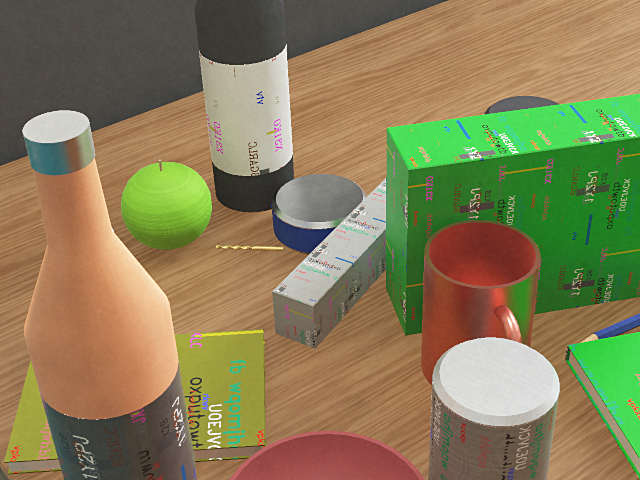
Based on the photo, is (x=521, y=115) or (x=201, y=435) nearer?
(x=201, y=435)

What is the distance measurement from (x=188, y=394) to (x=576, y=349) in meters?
0.29

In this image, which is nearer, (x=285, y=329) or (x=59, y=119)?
(x=59, y=119)

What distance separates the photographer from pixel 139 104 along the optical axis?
1.11 metres

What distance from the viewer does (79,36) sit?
102.6cm

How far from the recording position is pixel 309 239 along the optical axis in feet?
2.83

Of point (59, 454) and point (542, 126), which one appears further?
point (542, 126)

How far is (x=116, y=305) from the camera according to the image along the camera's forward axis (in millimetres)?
496

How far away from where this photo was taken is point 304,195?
0.89m

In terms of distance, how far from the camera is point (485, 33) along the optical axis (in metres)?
1.23

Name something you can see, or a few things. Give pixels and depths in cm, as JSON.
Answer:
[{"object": "box", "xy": [334, 274], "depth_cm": 78.1}, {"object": "bottle", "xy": [99, 326], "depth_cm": 49.3}]

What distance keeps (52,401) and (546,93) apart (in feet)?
2.41

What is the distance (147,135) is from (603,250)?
0.50 m

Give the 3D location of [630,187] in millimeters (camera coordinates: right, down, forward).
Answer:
(230, -39, 745)

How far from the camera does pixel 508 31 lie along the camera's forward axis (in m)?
1.23

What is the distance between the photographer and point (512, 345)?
0.61 meters

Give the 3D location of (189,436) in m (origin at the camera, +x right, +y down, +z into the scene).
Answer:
(-0.075, 0.114, 0.581)

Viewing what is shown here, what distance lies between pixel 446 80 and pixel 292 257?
36.3 cm
